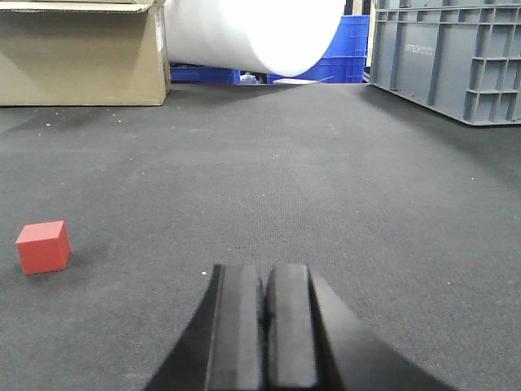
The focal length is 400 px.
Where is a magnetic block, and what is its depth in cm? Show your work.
Pixel: (42, 243)
Edge pixels: (40, 223), (46, 271)
Apparent size = sqrt((46 - 40)^2 + (271 - 223)^2) = 48 px
Real size ≈ 4.7 cm
Distance from the camera = focal length * real size / apparent size = 400 * 4.7 / 48 = 39.2 cm
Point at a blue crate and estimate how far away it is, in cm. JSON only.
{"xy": [350, 41], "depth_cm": 159.0}
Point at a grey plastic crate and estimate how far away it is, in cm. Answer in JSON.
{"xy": [451, 60], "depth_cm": 87.1}
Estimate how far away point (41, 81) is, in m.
1.011
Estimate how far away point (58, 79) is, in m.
1.013
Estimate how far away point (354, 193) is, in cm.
54.4
